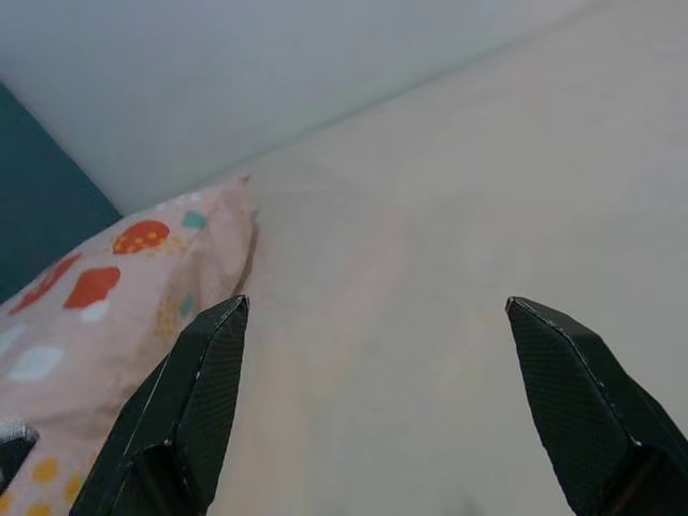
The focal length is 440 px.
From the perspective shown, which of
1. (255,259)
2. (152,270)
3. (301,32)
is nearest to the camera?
(152,270)

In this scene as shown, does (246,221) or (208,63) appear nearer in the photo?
(246,221)

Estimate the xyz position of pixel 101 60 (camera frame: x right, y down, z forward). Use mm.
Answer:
(-463, -364, 836)

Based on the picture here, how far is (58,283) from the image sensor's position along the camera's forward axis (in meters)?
0.474

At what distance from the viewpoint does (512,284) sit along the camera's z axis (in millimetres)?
370

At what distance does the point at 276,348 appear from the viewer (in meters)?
0.446

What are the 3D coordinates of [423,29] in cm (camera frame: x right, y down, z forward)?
(15.0, -41.4, 81.5)

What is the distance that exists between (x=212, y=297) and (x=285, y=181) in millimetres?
342

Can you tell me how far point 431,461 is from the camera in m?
0.278

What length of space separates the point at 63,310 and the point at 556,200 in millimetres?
492

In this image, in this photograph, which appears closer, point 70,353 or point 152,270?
point 70,353

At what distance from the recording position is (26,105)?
0.871 m

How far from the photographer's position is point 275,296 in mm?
530

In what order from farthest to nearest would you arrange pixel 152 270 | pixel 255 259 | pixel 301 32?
pixel 301 32 → pixel 255 259 → pixel 152 270

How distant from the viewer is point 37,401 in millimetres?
327

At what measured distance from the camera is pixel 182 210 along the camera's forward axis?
0.563 meters

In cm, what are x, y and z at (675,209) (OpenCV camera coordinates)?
(27.5, -3.4, 35.8)

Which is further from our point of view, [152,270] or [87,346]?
[152,270]

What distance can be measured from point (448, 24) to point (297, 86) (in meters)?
0.308

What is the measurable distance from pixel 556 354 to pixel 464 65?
874mm

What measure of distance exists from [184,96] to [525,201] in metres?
0.697

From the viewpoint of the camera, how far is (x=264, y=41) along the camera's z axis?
0.816m

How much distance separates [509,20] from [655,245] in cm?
64.7
